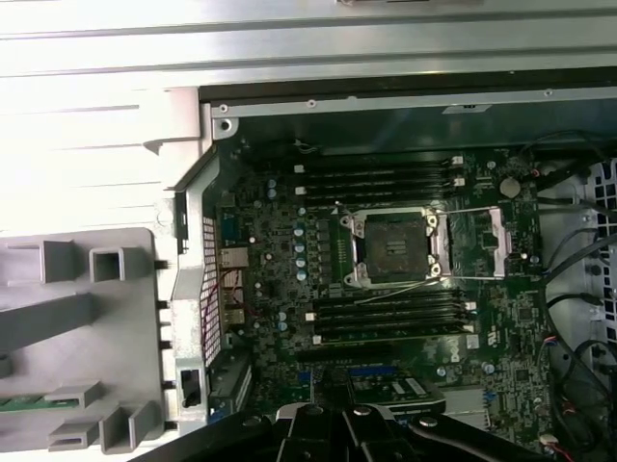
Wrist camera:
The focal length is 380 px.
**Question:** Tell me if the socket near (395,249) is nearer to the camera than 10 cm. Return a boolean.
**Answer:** false

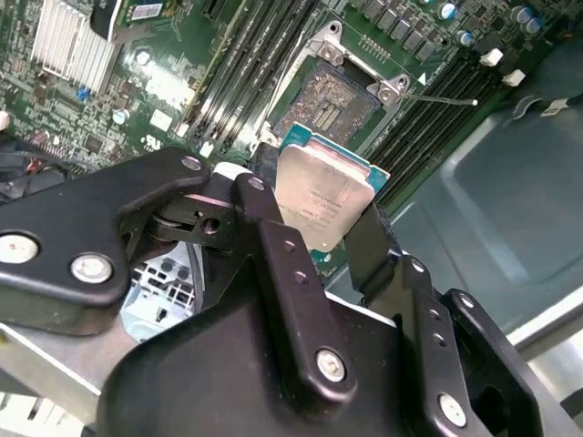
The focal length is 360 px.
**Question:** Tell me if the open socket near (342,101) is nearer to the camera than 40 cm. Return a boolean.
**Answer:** true

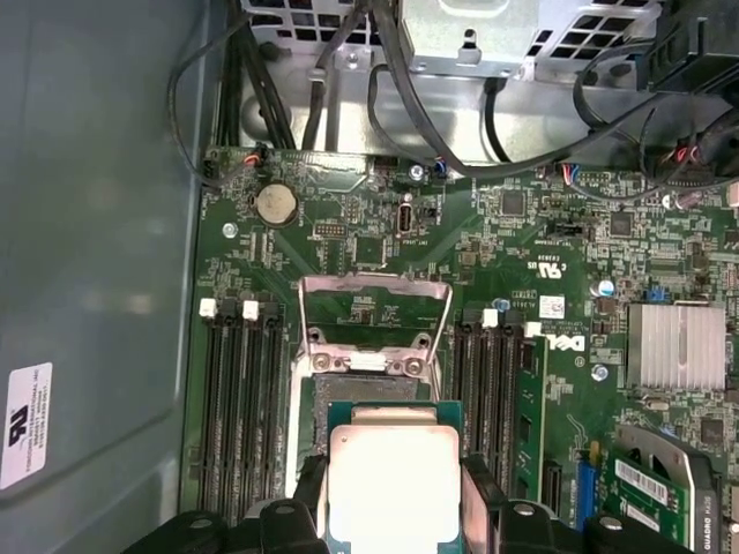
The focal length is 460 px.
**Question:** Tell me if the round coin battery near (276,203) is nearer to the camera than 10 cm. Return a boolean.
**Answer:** false

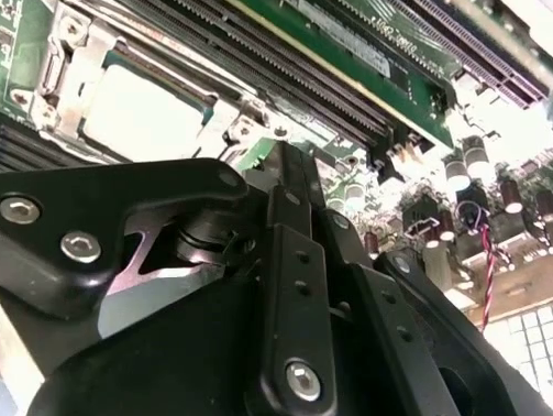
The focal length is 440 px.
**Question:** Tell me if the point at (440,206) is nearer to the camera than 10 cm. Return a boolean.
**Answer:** false

